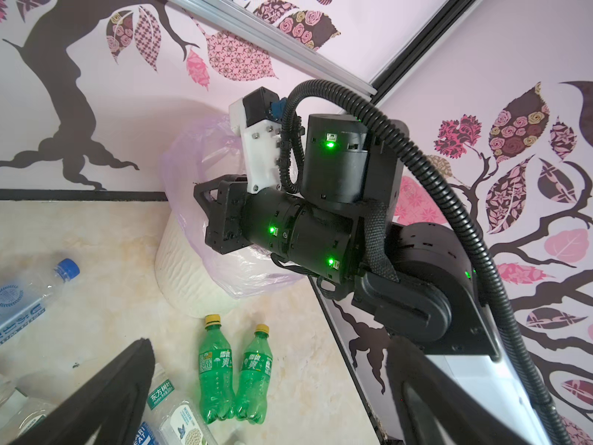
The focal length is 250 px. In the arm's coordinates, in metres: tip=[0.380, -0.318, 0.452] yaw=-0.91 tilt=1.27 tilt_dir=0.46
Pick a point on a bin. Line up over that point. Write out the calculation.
Bin: pixel (178, 266)
Where the gripper would land: (108, 434)
Error right in the picture ~ 0.014 m
Error up in the picture ~ 0.196 m
Picture right, in the arm's axes = (cos(yaw), sin(yaw)) = (cos(-0.91), sin(-0.91)) = (0.614, -0.790)
Picture up, in the arm's axes = (-sin(yaw), cos(yaw)) = (0.790, 0.614)
Move = error right * picture right + error up * picture up = 0.014 * (0.614, -0.790) + 0.196 * (0.790, 0.614) = (0.163, 0.109) m
Target = tip + move = (0.380, -0.318) + (0.163, 0.109) = (0.543, -0.209) m
Distance to move = sqrt(0.163**2 + 0.109**2) = 0.196 m
Lined up already (within 0.02 m)? 0.196 >= 0.02, so no
